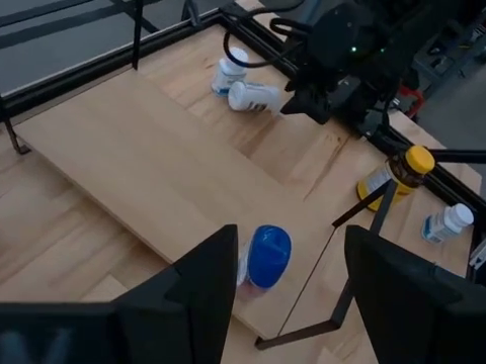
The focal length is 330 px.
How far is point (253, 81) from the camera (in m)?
0.682
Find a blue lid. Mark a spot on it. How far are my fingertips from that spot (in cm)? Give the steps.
Where the fingertips would meet: pixel (296, 242), depth ≈ 11.0 cm
Blue lid: pixel (270, 247), depth ≈ 33.3 cm
Ahead = object depth - fingertip depth = 33.3 - 11.0 = 22.3 cm
Right of the fingertips ≈ -0.5 cm
Down from the fingertips ≈ 4.4 cm
Total distance = √(ahead² + right² + down²) = √(22.3² + (-0.5)² + 4.4²) = 22.7 cm
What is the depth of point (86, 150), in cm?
41.1
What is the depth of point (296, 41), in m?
0.474
